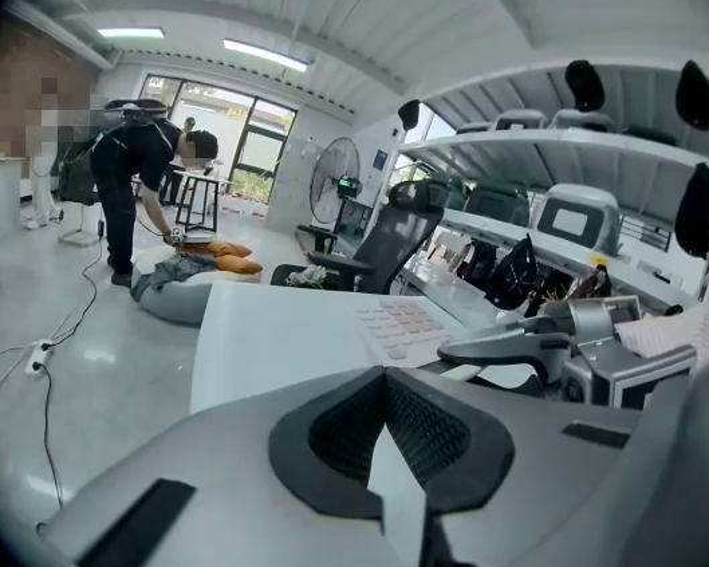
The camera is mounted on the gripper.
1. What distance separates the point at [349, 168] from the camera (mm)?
1671
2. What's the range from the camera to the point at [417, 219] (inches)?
35.7
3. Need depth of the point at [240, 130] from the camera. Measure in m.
3.284
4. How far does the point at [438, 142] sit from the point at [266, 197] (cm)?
411.3
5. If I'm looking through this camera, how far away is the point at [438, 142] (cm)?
97.3
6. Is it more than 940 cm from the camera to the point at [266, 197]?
no
